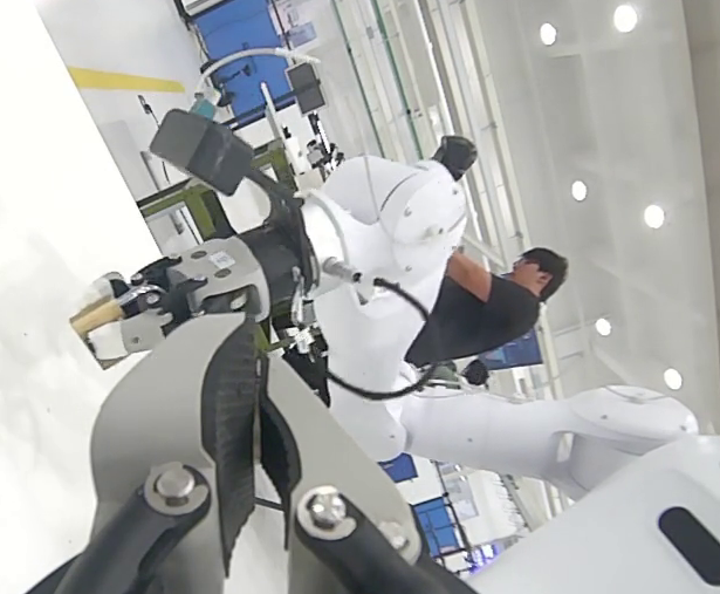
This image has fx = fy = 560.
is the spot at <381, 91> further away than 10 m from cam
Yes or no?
no
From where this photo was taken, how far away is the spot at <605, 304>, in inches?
231.9
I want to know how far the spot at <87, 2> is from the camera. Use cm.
311.8
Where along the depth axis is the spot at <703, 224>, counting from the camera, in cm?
458.5
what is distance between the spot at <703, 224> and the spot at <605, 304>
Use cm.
144.6
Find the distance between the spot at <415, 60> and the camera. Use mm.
5816
